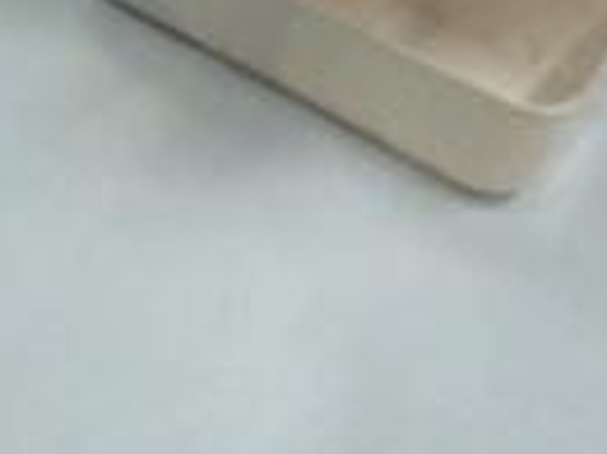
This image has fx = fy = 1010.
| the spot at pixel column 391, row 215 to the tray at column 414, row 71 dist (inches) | 2.1 |
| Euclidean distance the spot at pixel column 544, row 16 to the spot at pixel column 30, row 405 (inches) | 11.9 |
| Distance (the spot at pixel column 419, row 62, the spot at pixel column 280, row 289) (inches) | 3.9 |
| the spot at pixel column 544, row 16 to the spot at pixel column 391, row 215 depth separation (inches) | 3.5 |
